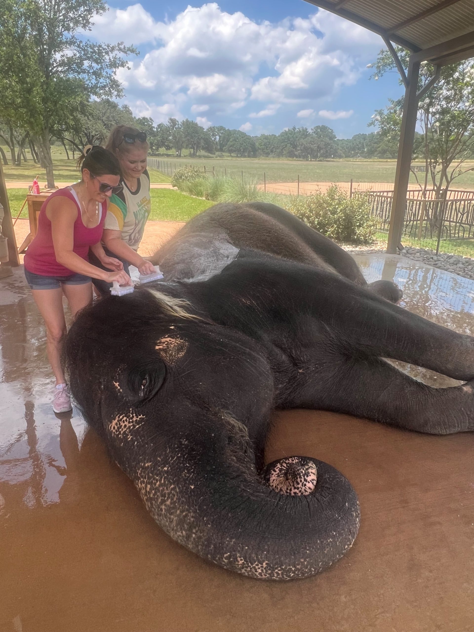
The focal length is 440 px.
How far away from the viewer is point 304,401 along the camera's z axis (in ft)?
9.61

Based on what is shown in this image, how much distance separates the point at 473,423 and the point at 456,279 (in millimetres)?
5008

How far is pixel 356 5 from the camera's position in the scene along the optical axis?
22.2 ft

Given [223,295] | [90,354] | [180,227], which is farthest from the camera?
[180,227]

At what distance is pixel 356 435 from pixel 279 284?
1.04 m

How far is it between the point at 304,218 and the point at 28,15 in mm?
7533

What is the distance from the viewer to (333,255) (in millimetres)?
4727

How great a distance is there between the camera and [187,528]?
1.57 meters

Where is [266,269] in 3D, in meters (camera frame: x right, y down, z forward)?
(0.18, -0.29, 2.80)

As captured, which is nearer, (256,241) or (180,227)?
(256,241)

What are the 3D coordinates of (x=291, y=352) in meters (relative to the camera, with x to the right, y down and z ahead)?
(0.33, 0.22, 2.68)

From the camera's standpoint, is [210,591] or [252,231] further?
[252,231]

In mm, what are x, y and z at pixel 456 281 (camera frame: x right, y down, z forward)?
(3430, -539, 6965)

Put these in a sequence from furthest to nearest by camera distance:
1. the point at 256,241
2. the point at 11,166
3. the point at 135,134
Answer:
1. the point at 11,166
2. the point at 256,241
3. the point at 135,134

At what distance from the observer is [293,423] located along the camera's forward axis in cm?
283

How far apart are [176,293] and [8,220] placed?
629 cm

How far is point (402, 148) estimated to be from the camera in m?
8.66

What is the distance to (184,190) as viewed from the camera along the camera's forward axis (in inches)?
587

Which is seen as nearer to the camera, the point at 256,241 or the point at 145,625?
the point at 145,625

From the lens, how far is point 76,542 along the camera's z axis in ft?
6.34

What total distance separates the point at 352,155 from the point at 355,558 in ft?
70.3

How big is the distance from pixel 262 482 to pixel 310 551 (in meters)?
0.33

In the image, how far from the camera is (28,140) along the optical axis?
28.5ft
